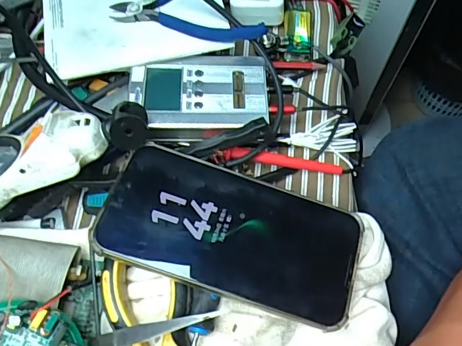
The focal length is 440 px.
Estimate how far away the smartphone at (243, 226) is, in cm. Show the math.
Edges: (108, 194), (354, 277)
Real size parallel to the image plane ≈ 16.6 cm
Size in pixels = √((354 − 108)² + (277 − 194)²) = 260 px
Depth = focal length × real size ÷ size in pixels = 440 × 16.6 ÷ 260 = 28.1 cm
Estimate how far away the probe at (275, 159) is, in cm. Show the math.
Edges: (221, 152), (343, 168)
Real size parallel to the image plane ≈ 9.3 cm
Size in pixels = √((343 − 221)² + (168 − 152)²) = 123 px
Depth = focal length × real size ÷ size in pixels = 440 × 9.3 ÷ 123 = 33.3 cm
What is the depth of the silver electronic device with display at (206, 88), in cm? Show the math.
Edges: (127, 92), (267, 92)
Real size parallel to the image plane ≈ 10.5 cm
Size in pixels = 267 − 127 = 140 px
Depth = focal length × real size ÷ size in pixels = 440 × 10.5 ÷ 140 = 33.0 cm
